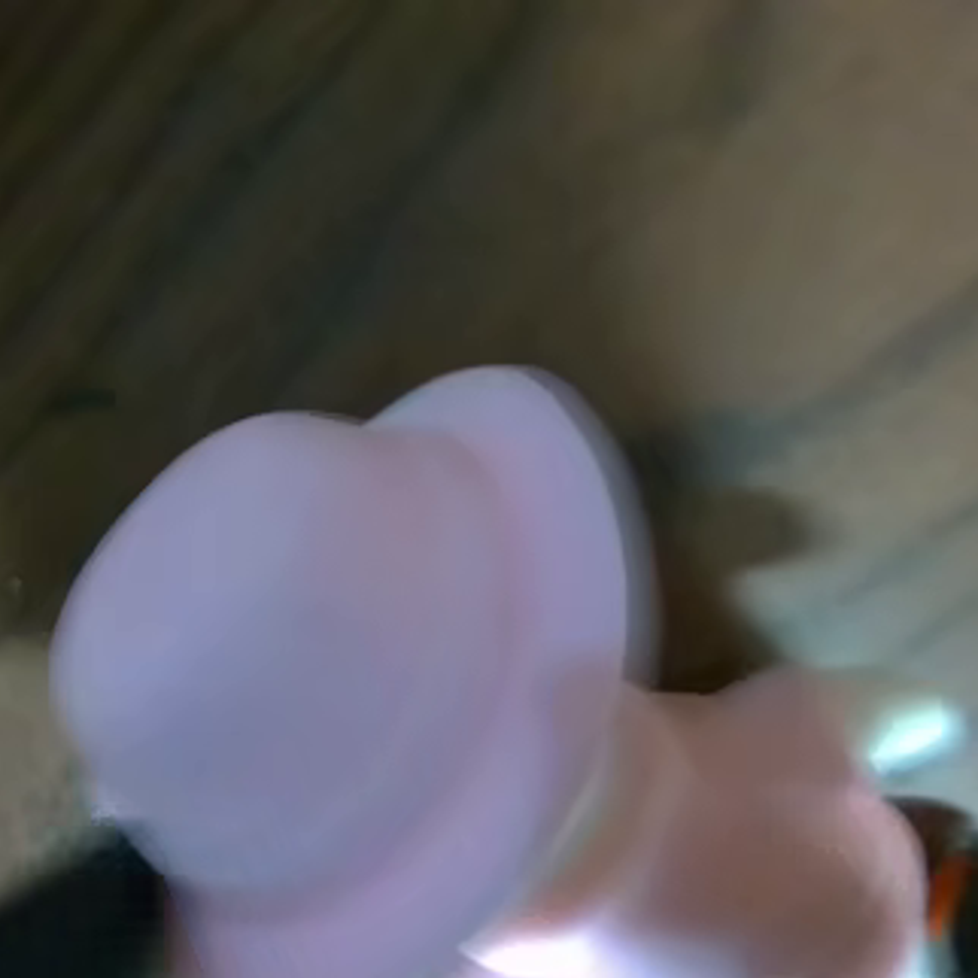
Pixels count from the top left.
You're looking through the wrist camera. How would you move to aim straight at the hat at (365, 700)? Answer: 1.7 cm to the left and 1.7 cm up
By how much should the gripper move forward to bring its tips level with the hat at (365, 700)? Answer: ~0.9 cm
